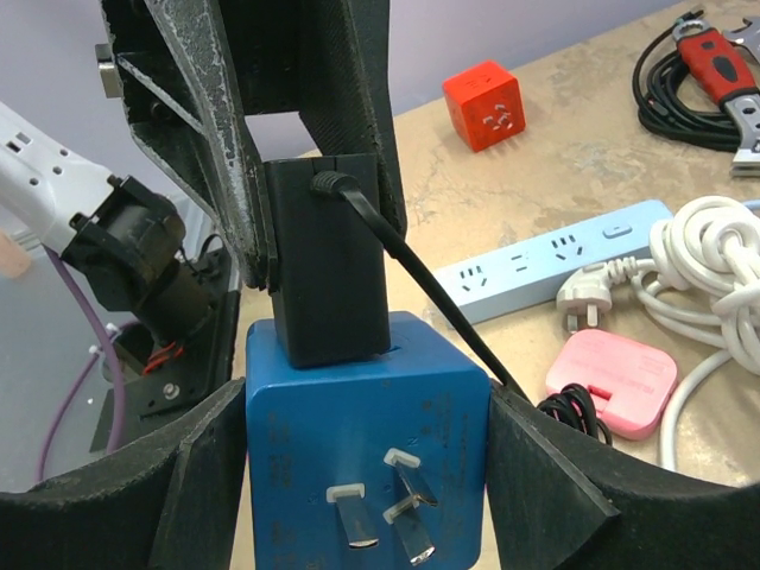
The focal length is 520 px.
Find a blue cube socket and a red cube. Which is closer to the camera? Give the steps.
Blue cube socket: at (365, 428), depth ≈ 11.7 cm
Red cube: at (480, 89), depth ≈ 49.6 cm
Comparison: 11.7 < 49.6
Closer: blue cube socket
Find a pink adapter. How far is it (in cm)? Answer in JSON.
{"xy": [627, 373], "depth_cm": 30.3}
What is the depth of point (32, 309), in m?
0.644
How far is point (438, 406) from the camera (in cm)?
11.9
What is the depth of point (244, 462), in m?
0.129
